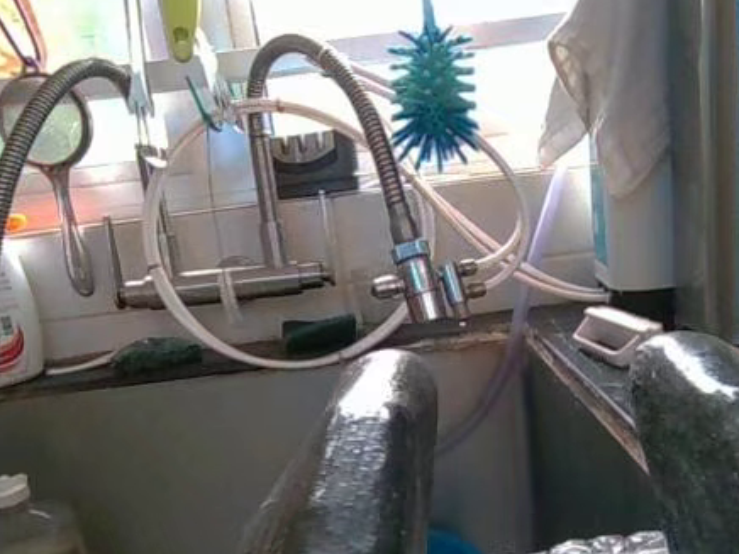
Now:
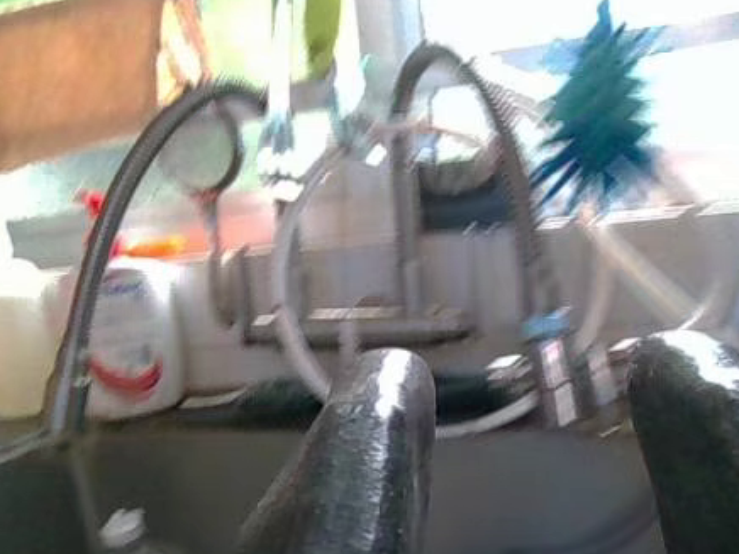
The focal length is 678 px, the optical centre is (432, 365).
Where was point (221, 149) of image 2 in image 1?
[70, 126]
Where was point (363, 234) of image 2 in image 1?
[219, 202]
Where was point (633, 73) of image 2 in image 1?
[458, 64]
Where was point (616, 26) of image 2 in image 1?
[443, 27]
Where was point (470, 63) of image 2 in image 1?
[329, 50]
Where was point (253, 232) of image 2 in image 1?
[111, 203]
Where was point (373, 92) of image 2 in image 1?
[226, 74]
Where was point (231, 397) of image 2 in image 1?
[99, 359]
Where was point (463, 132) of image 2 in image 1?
[316, 110]
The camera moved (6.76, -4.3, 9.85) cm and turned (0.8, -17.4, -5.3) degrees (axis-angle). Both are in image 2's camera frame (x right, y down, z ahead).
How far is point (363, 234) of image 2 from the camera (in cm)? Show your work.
Match in image 1: (219, 202)
Lens distortion: small
Without the rotation = (219, 202) rotated by (-0.8, 17.4, 5.3) degrees = (446, 210)
Disparity in x = 446 - 363 = 83 px
Pixels from centre = 446 - 432 = 14 px
Depth = (focal length · move right - pixels from centre · move ahead) / disparity = (678 · 6.76 - 14 · 9.85) / 83 = (4583.28 - 137.9) / 83 = 4445.38 / 83 = 53.6 cm
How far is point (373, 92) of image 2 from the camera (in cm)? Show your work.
Match in image 1: (226, 74)
Lens distortion: small
Without the rotation = (226, 74) rotated by (-0.8, 17.4, 5.3) degrees = (464, 88)
Disparity in x = 464 - 373 = 91 px
Pixels from centre = 464 - 432 = 32 px
Depth = (focal length · move right - pixels from centre · move ahead) / disparity = (678 · 6.76 - 32 · 9.85) / 91 = (4583.28 - 315.2) / 91 = 4268.08 / 91 = 46.9 cm
